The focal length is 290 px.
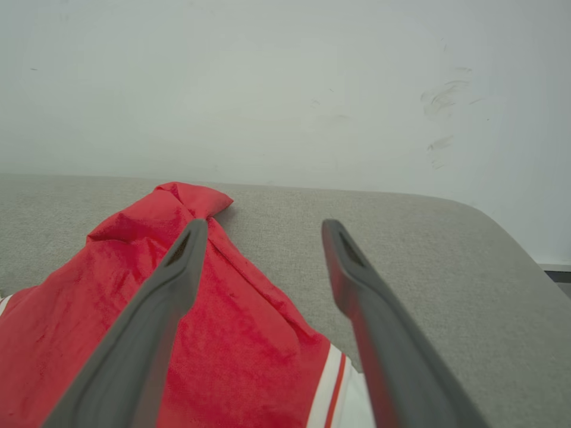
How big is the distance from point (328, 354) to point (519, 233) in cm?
74.6

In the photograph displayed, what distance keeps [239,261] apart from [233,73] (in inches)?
17.10

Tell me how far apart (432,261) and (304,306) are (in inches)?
6.54

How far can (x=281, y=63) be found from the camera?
0.55 meters

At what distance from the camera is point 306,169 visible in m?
0.66

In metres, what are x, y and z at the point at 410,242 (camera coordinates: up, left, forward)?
(-0.034, -0.151, 0.364)

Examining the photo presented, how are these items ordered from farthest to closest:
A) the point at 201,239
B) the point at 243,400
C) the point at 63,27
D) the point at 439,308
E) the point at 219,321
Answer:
the point at 63,27
the point at 439,308
the point at 219,321
the point at 243,400
the point at 201,239

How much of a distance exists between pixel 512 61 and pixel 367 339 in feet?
2.22

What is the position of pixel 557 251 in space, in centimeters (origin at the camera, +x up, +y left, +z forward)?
(-9.4, -68.7, 76.0)

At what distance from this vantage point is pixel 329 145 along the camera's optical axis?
629 mm

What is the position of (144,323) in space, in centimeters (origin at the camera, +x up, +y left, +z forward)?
(-2.7, 3.5, 6.8)

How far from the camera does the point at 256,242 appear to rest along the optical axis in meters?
0.34

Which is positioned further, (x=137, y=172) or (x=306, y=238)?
(x=137, y=172)

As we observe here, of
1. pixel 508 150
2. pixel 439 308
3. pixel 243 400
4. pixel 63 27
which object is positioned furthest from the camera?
pixel 508 150

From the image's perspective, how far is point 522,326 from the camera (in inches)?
10.83

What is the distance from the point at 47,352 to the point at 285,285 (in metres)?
0.20

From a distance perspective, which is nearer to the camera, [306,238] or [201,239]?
[201,239]

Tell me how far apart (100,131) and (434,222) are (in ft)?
2.27

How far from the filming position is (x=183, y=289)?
82 mm

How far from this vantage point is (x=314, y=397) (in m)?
0.20

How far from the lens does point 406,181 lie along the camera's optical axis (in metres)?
0.67

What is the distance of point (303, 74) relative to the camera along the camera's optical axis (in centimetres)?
55.3
